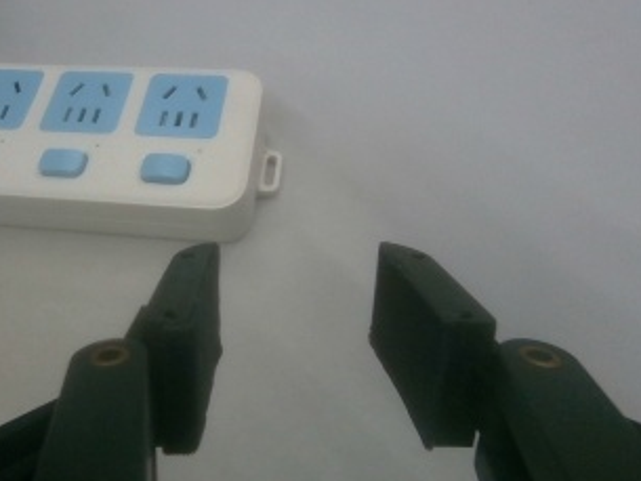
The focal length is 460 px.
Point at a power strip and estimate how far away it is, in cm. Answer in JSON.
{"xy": [76, 148], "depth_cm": 18.3}
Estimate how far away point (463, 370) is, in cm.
7.4
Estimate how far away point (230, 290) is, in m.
0.183
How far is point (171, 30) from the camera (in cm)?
25.1
